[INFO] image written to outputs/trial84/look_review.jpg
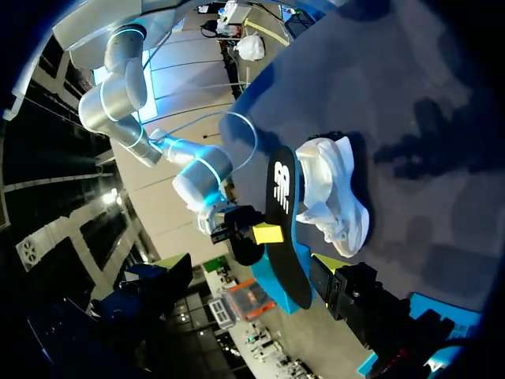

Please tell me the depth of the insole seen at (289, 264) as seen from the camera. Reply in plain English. Its depth is about 20.9 cm.
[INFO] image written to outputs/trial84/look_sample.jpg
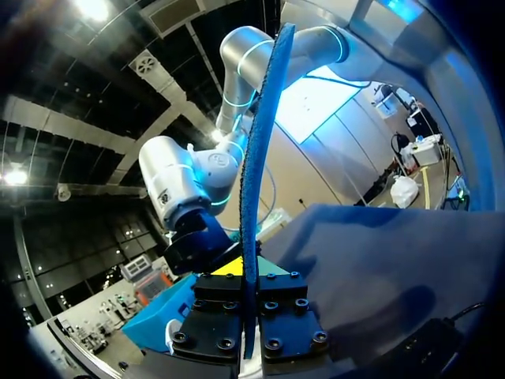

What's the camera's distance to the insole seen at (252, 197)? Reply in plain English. 7.1 cm, roughly.
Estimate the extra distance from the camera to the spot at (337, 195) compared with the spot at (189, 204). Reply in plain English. 173.3 cm farther.
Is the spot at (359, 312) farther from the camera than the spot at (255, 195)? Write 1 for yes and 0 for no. 1
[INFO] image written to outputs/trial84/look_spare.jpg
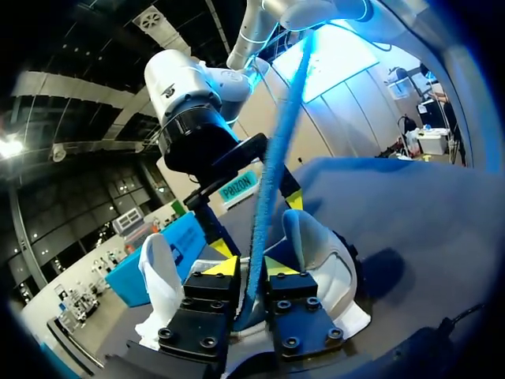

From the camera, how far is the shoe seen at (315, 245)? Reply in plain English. 10.1 cm or so.
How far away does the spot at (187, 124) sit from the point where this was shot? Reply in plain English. That's 12.4 cm.
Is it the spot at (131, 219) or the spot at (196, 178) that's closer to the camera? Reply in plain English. Closer: the spot at (196, 178)
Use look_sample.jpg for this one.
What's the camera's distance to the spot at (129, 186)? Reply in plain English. It's 571.9 cm away.
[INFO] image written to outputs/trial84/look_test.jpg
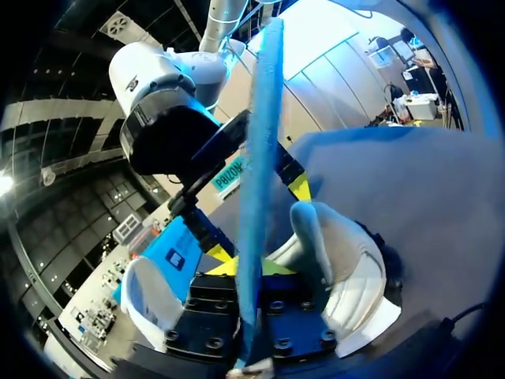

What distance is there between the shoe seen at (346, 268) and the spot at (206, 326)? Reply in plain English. roughly 7.0 cm
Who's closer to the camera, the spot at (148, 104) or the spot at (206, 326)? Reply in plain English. The spot at (206, 326) is the nearer one.
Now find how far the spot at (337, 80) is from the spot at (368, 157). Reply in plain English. Approximately 212.6 cm.
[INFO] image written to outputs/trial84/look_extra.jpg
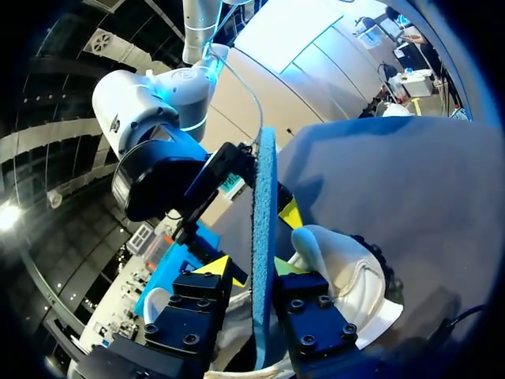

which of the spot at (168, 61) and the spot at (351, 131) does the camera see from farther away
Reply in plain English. My answer is the spot at (168, 61).
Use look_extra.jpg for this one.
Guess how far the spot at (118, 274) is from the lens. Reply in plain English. It's about 518.1 cm away.
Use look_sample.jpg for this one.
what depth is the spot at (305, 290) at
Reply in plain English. It's roughly 7.0 cm from the lens.
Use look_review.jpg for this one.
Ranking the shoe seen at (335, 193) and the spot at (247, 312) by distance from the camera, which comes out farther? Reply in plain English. The spot at (247, 312) lies farther out.
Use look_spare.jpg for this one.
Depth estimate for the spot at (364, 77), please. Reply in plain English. Close to 150.6 cm.
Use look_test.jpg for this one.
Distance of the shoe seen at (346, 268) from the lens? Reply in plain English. 6.7 cm.
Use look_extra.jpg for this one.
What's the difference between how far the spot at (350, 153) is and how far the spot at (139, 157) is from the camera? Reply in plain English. Roughly 21.7 cm.
